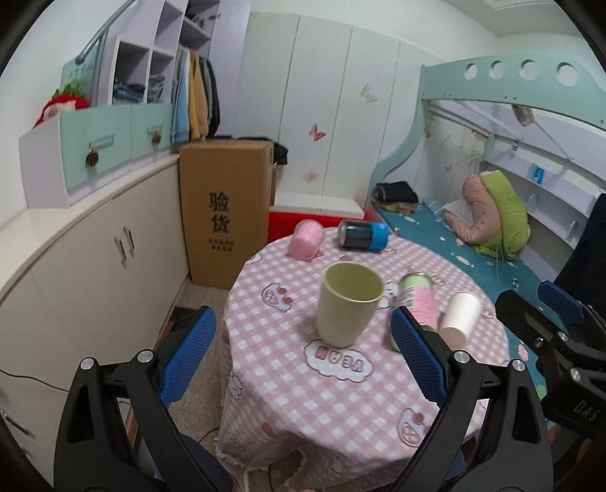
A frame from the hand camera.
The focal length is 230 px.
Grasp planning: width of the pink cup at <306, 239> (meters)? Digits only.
0.060
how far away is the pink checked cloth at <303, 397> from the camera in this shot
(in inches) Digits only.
9.0
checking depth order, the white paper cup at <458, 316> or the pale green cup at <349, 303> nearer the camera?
pale green cup
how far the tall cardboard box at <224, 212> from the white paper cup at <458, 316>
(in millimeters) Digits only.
1060
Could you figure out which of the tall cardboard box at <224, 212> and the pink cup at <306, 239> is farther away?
tall cardboard box
